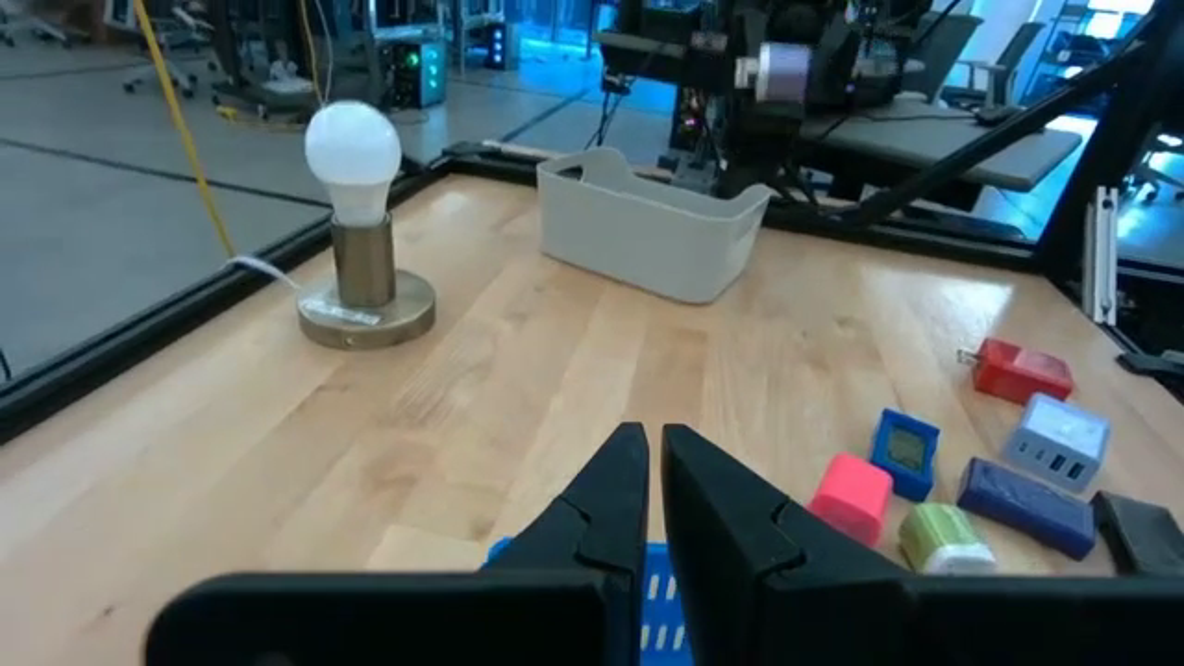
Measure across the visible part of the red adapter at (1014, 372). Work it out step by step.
Real span ~ 4.1 cm
Edge pixels: (1007, 399), (1022, 349)
Apparent span = sqrt((1022 - 1007)**2 + (399 - 349)**2) = 52 px
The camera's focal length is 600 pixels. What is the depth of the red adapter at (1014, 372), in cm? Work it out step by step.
Distance from the camera = focal length * real span / apparent span = 600 * 4.1 / 52 = 47.3 cm
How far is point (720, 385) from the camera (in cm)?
42.7
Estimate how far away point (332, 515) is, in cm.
29.3
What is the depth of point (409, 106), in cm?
459.0
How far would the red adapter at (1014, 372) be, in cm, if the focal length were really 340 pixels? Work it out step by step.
Distance from the camera = focal length * real span / apparent span = 340 * 4.1 / 52 = 26.8 cm
